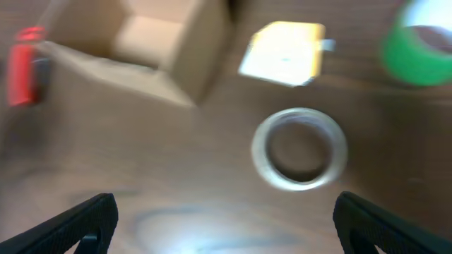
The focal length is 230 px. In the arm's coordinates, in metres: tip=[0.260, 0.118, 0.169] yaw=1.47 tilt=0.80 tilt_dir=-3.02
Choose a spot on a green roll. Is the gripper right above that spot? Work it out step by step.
Green roll: pixel (418, 63)
Going straight down, the gripper lands at: (260, 209)
Gap right in the picture ≈ 0.176 m
Gap up in the picture ≈ 0.144 m
Picture right, in the arm's axes = (cos(yaw), sin(yaw)) = (cos(1.47), sin(1.47)) = (0.101, 0.995)
Picture up, in the arm's axes = (-sin(yaw), cos(yaw)) = (-0.995, 0.101)
Move = gap right * picture right + gap up * picture up = 0.176 * (0.101, 0.995) + 0.144 * (-0.995, 0.101) = (-0.126, 0.190) m
Target = tip + move = (0.260, 0.118) + (-0.126, 0.190) = (0.134, 0.308) m
Length of the move = sqrt((-0.126)^2 + 0.190^2) = 0.228 m
Lined up (within 0.02 m)? 0.228 >= 0.02, so no
